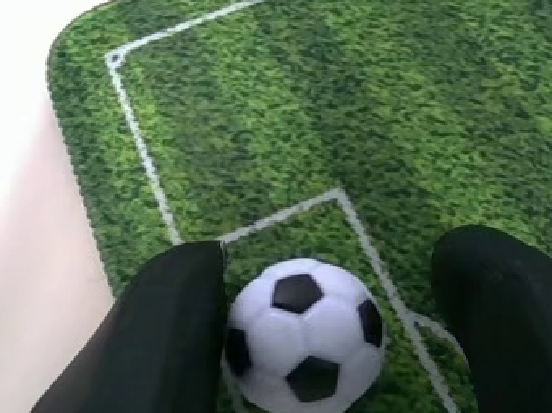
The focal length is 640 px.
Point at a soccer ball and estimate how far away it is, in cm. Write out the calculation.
Position in the image: (301, 337)
Opposite edges: (246, 398), (361, 282)
Size in the image = √((361 - 246)² + (398 - 282)²) = 163 px
Physical size ≈ 2.2 cm
Depth = focal length × physical size / size in the image = 640 × 2.2 / 163 = 8.6 cm
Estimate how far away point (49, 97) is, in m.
0.129
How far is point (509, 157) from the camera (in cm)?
11.5
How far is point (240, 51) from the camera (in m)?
0.124
